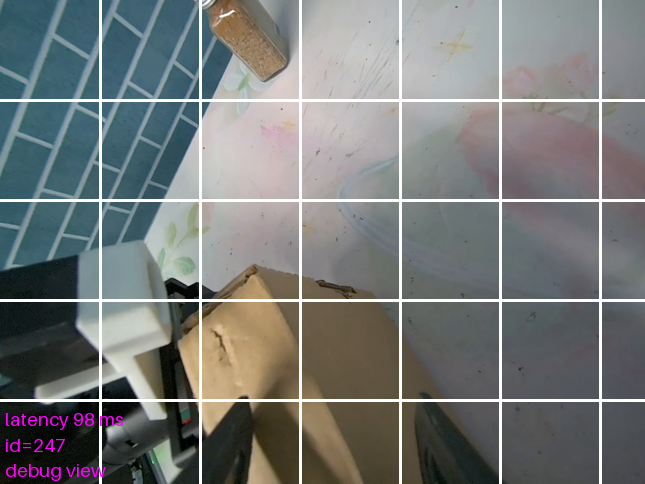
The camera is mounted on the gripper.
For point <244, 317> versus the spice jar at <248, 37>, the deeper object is the spice jar at <248, 37>.
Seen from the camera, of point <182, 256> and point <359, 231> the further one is point <182, 256>.
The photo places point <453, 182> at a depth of 24.4 centimeters.
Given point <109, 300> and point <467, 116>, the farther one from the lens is point <467, 116>.
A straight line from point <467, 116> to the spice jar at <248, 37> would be 26.4 centimeters long.
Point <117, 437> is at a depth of 15.4 centimeters.
